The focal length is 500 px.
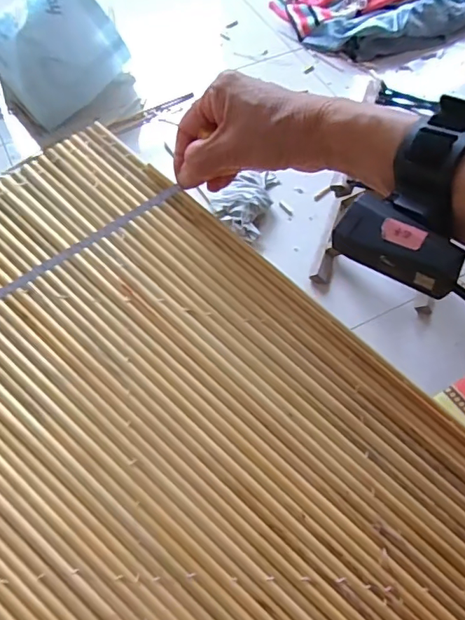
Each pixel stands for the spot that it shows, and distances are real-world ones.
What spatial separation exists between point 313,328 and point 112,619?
0.213m

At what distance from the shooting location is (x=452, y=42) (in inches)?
50.08

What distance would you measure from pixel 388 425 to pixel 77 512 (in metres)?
0.201

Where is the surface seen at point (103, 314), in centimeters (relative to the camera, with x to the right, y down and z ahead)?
(-8.7, 0.3, 33.7)

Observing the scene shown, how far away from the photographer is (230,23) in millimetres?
1374

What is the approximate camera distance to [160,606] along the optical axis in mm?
274

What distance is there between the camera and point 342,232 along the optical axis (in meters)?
0.285

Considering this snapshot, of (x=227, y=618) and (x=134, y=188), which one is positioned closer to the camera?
(x=227, y=618)

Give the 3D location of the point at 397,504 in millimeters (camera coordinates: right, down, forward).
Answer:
(103, 122, 310)

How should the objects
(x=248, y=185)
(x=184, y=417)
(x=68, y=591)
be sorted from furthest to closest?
(x=248, y=185) > (x=184, y=417) > (x=68, y=591)

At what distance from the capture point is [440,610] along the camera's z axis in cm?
29.1

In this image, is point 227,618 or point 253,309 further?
point 253,309

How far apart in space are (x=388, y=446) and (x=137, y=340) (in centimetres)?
17.9

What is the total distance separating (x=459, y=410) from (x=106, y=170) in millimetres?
695

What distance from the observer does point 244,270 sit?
14.25 inches

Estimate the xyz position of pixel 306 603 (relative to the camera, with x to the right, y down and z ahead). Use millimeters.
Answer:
(43, 169, 285)

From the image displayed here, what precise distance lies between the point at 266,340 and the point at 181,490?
0.112m

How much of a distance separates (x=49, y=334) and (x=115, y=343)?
0.141ft

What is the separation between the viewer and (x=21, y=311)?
0.328 m

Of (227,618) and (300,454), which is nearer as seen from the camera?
(227,618)

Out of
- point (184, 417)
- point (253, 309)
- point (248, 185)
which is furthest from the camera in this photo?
point (248, 185)

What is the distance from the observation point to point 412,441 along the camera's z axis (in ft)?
1.063

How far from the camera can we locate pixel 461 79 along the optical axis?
1.236 meters
